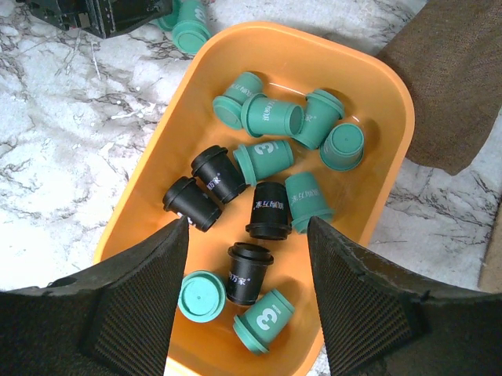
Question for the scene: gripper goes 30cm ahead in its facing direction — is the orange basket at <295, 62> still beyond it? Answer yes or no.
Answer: no
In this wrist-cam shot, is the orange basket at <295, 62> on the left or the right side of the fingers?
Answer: right
